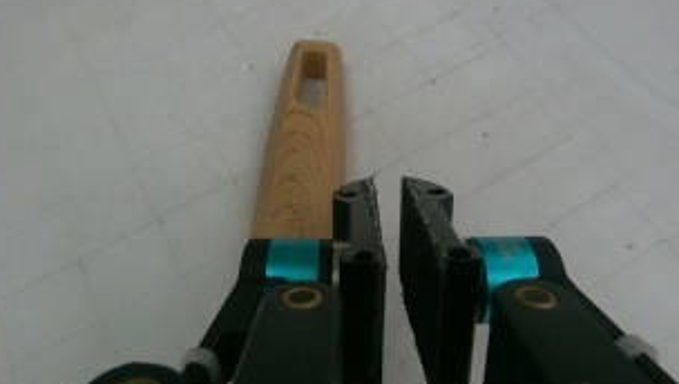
the handle or pixel column 539, row 255 nearer camera = pixel column 539, row 255
pixel column 119, row 340 depth (from camera) = 12.5 centimetres
pixel column 260, row 65 camera distance = 16.3 centimetres
